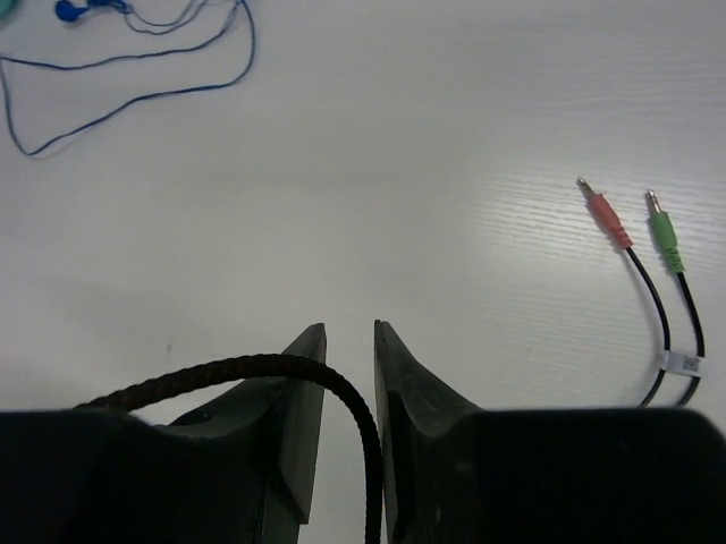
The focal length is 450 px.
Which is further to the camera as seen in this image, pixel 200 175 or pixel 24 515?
pixel 200 175

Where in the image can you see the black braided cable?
[284, 365]

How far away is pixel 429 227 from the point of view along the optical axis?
284 millimetres

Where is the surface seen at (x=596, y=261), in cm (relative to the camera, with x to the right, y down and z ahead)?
(13.2, -0.8, 25.4)

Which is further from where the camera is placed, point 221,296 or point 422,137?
point 221,296

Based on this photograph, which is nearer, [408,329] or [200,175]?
[408,329]

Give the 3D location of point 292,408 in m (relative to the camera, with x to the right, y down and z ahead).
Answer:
(-0.015, 0.028, 0.094)

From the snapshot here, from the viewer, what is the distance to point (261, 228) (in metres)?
0.32

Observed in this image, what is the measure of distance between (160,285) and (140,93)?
0.16m

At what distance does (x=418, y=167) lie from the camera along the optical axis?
0.29 meters

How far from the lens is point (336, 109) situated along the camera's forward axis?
0.31 meters

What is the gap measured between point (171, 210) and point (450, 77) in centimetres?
22.3

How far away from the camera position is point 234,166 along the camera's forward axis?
328 millimetres

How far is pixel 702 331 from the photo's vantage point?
0.24m

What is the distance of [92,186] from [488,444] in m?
0.41

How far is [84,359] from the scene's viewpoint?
350mm

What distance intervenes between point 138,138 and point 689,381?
16.08 inches

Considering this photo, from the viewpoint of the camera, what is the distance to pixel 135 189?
0.35m
